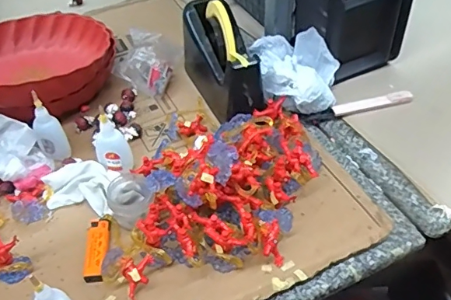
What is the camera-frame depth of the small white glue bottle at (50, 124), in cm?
62.8
